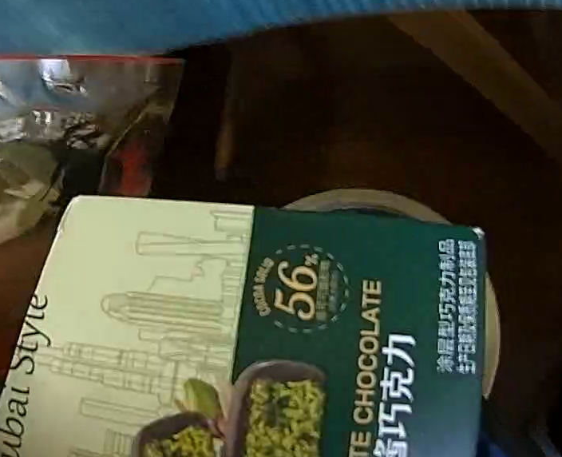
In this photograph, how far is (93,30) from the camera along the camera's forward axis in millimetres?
113

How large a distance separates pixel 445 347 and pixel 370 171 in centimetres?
59.5

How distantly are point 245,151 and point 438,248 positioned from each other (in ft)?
1.694

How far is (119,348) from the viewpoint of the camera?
0.278 ft

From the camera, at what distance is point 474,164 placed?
0.612m

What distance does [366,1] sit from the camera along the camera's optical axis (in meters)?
0.097

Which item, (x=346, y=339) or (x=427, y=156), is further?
(x=427, y=156)

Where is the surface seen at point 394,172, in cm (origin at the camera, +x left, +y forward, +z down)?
(-15.6, 65.1, -7.6)

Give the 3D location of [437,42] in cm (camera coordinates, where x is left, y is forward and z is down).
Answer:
(-10.9, 30.5, -12.6)

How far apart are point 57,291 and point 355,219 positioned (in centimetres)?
6.1

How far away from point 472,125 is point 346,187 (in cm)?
20.0

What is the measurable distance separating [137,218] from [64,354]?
0.031 metres

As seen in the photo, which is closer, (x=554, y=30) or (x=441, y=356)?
(x=441, y=356)

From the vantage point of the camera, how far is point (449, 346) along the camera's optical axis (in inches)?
3.34

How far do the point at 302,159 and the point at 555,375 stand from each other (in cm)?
45.4

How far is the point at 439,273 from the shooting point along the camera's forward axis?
0.297 ft

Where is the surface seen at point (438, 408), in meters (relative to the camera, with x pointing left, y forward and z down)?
(-0.029, 0.080, 0.032)

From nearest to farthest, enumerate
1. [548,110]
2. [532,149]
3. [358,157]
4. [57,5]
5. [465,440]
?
[465,440], [57,5], [548,110], [532,149], [358,157]

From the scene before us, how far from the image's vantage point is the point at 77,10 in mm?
105

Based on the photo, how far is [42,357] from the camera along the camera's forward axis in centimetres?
8.4

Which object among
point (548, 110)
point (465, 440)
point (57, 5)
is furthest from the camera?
point (548, 110)

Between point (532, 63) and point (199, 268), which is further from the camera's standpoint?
point (532, 63)

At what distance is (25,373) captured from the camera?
0.083 m
